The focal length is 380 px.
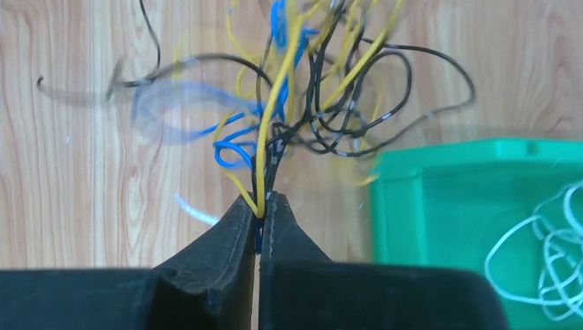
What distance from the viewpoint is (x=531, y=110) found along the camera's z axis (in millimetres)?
271

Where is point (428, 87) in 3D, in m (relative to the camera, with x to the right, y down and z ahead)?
(0.092, -0.052, 0.257)

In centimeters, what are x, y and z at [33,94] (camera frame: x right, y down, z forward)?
(-14.8, -4.1, 20.6)

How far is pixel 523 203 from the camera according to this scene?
10.10 inches

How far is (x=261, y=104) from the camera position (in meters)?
0.232

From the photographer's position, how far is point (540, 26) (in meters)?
0.281

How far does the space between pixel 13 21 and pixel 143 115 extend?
9.3cm

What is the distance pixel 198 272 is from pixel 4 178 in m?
0.190

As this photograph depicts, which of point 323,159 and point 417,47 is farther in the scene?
point 417,47

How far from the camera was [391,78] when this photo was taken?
0.252 meters

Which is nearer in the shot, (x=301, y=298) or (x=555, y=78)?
(x=301, y=298)

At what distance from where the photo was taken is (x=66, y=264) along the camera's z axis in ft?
0.660

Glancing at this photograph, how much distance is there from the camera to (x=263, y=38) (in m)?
0.238

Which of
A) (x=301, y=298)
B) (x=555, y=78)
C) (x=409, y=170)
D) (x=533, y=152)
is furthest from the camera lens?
(x=555, y=78)

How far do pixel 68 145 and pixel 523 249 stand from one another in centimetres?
29.1

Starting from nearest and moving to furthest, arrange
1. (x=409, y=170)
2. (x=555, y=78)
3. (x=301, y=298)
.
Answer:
(x=301, y=298)
(x=409, y=170)
(x=555, y=78)

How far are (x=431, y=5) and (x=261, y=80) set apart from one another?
13.4 centimetres

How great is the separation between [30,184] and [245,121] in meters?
0.127

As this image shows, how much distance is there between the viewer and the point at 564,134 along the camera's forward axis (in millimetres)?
274

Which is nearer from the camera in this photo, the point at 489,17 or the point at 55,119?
the point at 55,119

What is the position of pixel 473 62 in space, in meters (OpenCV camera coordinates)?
(0.126, -0.071, 0.266)

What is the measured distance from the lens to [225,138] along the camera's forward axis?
0.738 feet

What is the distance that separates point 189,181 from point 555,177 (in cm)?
20.6
